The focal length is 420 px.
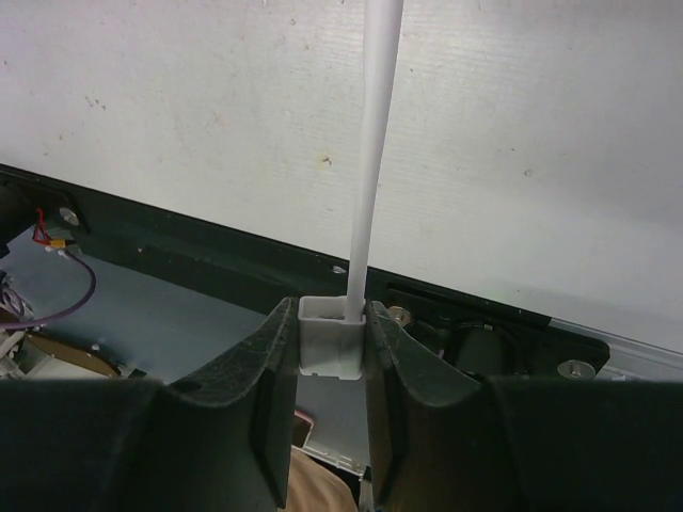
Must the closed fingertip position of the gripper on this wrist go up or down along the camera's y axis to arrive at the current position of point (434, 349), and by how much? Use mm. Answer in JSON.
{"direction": "down", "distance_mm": 73}

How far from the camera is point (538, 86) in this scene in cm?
24.1

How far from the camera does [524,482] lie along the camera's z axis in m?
0.030

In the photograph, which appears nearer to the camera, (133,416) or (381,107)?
(133,416)

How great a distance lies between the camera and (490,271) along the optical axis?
0.346 meters

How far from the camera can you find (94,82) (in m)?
0.378

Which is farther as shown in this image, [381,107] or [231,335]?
[231,335]

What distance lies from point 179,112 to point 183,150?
4.2 centimetres

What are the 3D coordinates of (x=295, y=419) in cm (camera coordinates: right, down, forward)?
(-7.4, 27.8, 70.6)

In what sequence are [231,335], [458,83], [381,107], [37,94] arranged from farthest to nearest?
[231,335], [37,94], [458,83], [381,107]

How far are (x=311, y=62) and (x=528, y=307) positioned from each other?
0.263 metres

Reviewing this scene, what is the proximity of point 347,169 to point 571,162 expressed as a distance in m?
0.158

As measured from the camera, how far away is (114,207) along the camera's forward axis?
502 millimetres

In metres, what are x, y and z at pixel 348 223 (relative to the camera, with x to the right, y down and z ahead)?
(0.008, -0.028, 0.374)

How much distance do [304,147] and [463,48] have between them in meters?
0.141

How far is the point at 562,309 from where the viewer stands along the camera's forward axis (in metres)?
0.343

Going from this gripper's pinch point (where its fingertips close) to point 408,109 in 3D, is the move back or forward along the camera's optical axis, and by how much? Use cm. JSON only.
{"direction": "forward", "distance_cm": 13.2}

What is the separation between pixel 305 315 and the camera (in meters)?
0.136

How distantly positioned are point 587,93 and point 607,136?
3.0cm

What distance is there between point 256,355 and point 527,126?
0.237 m

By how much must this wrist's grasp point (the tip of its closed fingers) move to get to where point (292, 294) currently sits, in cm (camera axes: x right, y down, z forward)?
(-5.0, 2.7, 33.0)

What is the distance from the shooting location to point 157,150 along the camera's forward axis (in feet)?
1.336

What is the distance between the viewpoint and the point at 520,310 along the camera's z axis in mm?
364

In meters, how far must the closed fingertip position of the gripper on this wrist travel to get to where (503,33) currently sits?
0.187

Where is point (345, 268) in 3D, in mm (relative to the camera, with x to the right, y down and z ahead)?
(6, 14, 417)

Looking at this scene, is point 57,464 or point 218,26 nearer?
point 57,464

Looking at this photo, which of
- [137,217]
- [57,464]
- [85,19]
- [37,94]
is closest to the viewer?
[57,464]
